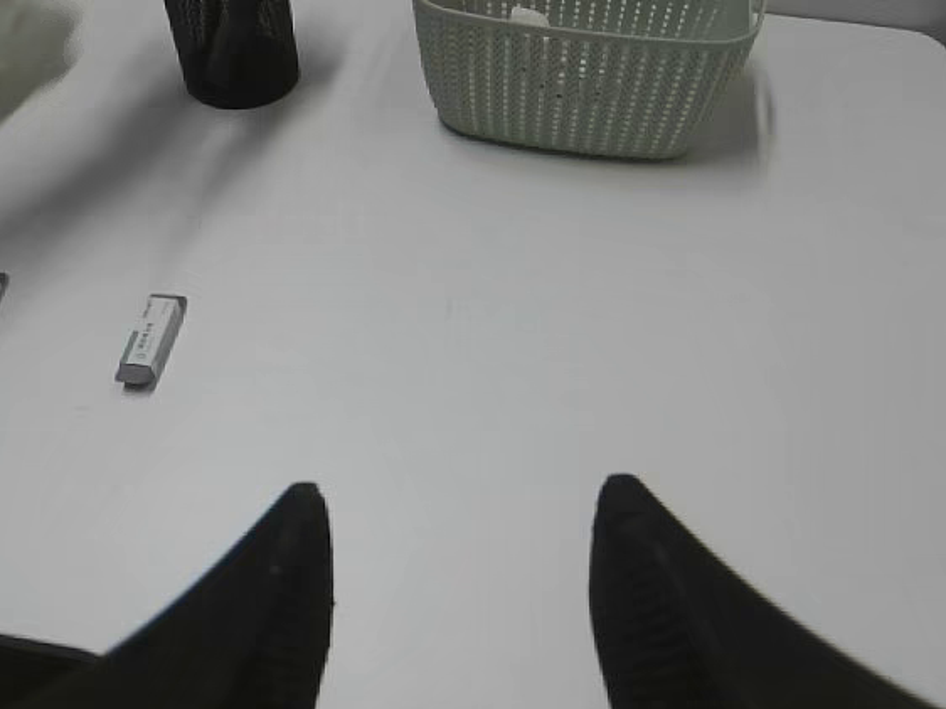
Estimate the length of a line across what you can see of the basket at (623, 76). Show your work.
Actual size ≈ 17.6 cm
Edges: (426, 79), (729, 79)
Size in pixels = 729 - 426 = 303 px
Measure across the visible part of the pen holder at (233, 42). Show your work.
Actual size ≈ 7.2 cm
Edges: (179, 54), (297, 54)
Size in pixels = 297 - 179 = 118 px
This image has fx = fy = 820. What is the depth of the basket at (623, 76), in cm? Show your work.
Depth = focal length × actual size / size in pixels = 820 × 17.6 / 303 = 47.6 cm
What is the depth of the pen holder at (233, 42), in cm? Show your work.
Depth = focal length × actual size / size in pixels = 820 × 7.2 / 118 = 50.0 cm
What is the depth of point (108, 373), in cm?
40.5
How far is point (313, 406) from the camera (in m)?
0.40
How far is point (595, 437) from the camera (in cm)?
38.9
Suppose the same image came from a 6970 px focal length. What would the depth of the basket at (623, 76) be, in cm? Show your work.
Depth = focal length × actual size / size in pixels = 6970 × 17.6 / 303 = 404.9 cm
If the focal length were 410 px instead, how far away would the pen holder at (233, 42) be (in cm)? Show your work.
Depth = focal length × actual size / size in pixels = 410 × 7.2 / 118 = 25.0 cm
